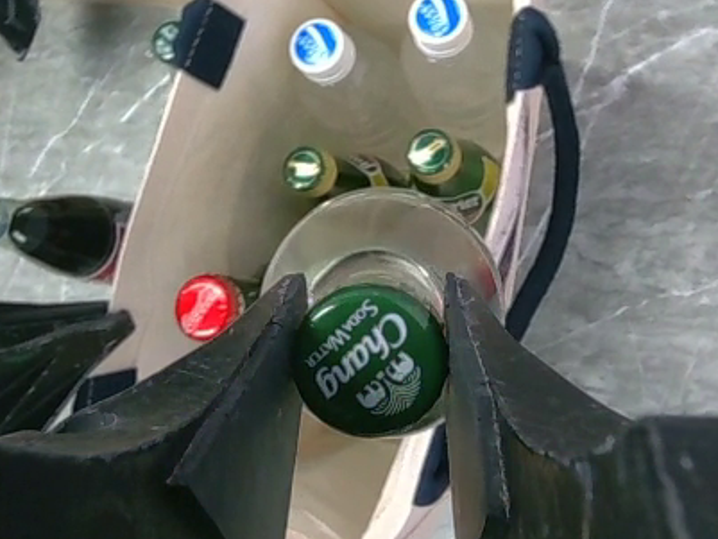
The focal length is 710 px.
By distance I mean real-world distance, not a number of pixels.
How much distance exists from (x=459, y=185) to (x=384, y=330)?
30.5cm

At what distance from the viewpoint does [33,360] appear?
307 millimetres

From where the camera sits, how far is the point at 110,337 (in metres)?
0.338

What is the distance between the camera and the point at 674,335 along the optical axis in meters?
0.502

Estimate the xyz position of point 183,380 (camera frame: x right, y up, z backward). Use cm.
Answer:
(-2.1, -1.3, -8.9)

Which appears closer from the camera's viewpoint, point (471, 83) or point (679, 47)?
point (471, 83)

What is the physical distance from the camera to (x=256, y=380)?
9.1 centimetres

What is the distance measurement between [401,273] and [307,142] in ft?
1.062

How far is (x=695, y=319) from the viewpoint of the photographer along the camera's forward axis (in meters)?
0.499

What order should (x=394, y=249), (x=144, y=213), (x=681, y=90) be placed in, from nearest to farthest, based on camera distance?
(x=394, y=249)
(x=144, y=213)
(x=681, y=90)

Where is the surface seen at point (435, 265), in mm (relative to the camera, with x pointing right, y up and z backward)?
(17, 1, -155)

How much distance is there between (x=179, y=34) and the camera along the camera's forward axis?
0.335m

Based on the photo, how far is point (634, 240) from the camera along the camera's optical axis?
513 millimetres

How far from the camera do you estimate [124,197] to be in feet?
2.075

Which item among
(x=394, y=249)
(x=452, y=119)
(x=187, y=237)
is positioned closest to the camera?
(x=394, y=249)

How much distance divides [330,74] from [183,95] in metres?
0.088

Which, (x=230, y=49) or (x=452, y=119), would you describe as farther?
(x=452, y=119)

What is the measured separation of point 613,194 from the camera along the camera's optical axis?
51.9cm

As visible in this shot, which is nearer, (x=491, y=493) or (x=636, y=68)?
(x=491, y=493)

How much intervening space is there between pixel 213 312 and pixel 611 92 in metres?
0.377

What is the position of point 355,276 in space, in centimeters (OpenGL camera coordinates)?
(-0.1, -0.1, -13.9)

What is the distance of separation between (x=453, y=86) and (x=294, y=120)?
0.100 meters
